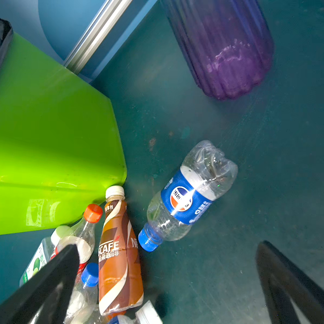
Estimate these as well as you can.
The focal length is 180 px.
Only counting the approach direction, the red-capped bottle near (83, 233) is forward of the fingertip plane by 16.4 centimetres.
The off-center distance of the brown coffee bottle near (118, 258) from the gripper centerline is 5.6 centimetres left.
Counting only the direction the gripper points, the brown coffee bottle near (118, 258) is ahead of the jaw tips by 9.7 centimetres.
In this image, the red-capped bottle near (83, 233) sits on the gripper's left.
